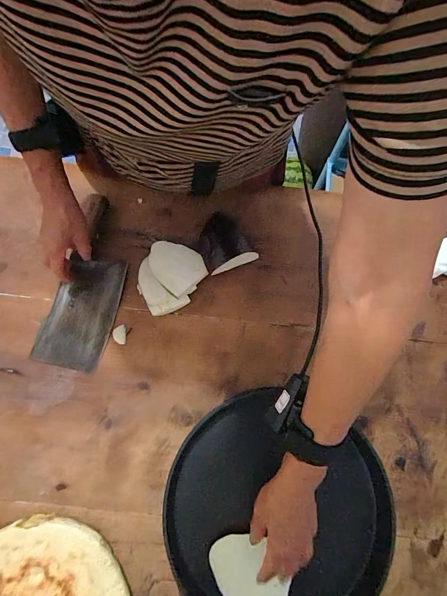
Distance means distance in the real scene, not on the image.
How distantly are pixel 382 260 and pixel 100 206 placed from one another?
508 mm

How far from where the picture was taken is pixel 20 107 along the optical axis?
0.373 meters

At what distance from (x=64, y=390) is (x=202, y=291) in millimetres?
273

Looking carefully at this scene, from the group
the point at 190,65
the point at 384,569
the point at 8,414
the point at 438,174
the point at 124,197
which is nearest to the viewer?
the point at 438,174

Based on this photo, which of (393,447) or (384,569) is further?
(393,447)

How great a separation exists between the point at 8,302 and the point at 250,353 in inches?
16.58

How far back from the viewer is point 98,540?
1.459 ft

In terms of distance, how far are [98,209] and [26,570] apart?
541mm

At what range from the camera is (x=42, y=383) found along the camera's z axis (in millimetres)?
516

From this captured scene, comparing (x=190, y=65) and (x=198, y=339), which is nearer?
(x=190, y=65)

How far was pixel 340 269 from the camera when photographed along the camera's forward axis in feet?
0.859

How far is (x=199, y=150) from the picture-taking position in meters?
0.308

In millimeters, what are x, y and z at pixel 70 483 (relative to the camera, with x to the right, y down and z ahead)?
(-226, 273, 478)

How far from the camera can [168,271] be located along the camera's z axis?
542mm

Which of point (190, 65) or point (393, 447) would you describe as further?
point (393, 447)

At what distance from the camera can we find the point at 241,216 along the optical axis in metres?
0.601

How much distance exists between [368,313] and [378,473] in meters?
0.300

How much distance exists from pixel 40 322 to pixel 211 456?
350mm

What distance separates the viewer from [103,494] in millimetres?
475

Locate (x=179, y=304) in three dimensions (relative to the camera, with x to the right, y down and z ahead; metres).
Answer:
(-0.073, 0.010, 0.536)

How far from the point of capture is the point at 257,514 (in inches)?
14.39

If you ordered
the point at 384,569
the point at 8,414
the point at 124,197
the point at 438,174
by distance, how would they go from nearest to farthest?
the point at 438,174, the point at 384,569, the point at 8,414, the point at 124,197

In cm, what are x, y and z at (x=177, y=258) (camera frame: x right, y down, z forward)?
(-7.9, -6.7, 55.6)
